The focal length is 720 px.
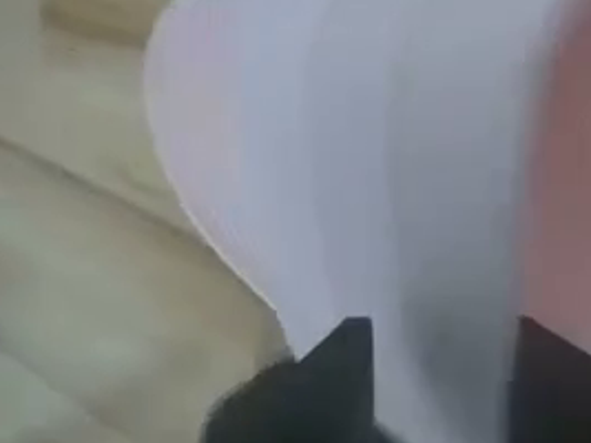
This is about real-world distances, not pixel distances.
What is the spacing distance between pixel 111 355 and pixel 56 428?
94mm

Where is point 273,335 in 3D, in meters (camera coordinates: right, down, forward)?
(-0.008, 0.045, 0.290)

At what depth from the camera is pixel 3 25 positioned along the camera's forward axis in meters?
0.336

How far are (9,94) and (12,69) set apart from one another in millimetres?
12

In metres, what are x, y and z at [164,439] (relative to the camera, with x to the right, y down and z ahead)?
(-0.063, 0.108, 0.366)

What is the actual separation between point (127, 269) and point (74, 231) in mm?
37

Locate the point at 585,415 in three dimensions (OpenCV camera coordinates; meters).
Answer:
(0.030, 0.020, 0.072)

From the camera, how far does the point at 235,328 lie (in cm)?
30.6

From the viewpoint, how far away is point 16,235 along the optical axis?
1.279 feet

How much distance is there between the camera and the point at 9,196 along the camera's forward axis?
38.1 cm

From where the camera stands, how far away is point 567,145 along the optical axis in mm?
140

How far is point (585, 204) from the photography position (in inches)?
5.57

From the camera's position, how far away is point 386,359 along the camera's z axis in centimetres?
12.9

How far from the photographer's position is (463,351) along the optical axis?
112 millimetres

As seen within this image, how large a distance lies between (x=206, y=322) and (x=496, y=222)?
0.746 ft

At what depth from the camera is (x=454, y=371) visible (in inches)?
4.52

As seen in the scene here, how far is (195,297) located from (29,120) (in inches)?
4.63
